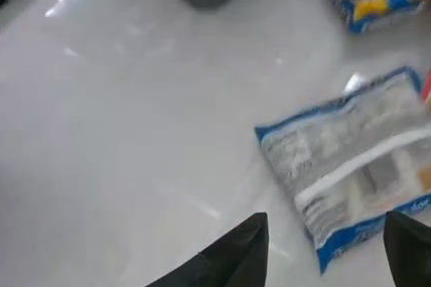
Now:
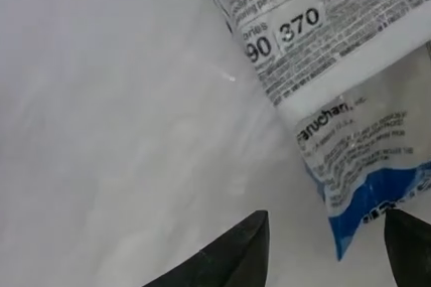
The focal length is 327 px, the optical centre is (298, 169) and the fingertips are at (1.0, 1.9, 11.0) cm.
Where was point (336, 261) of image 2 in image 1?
[320, 276]
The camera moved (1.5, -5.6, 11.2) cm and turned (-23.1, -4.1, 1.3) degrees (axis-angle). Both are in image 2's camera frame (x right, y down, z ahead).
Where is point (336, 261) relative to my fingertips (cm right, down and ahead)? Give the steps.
Same point in image 1: (320, 276)
Lens distortion: small
Corrected for the turn = (320, 276) rotated by (23.1, 4.1, -1.3) degrees = (343, 140)
Shift in y = 140 - 261 = -121 px
Pixels from centre = 140 - 169 = -29 px
Depth = (focal length · move down - pixels from centre · move ahead) / shift = (327 · (-5.6) - (-29) · 11.2) / (-121) = (-1831.2 - (-324.8)) / (-121) = -1506.4 / (-121) = 12.4 cm
Right of the camera = (x - centre x) · depth / focal length = (336 - 298) · 12.4 / 327 = 1.4 cm
Down from the camera = (y - centre y) · depth / focal length = (261 - 169) · 12.4 / 327 = 3.5 cm
Offset = (right, down, depth) - fingertips = (1.4, 3.5, 12.4) - (1.0, 1.9, 11.0) = (0.4, 1.6, 1.4) cm
Between the fingers? no
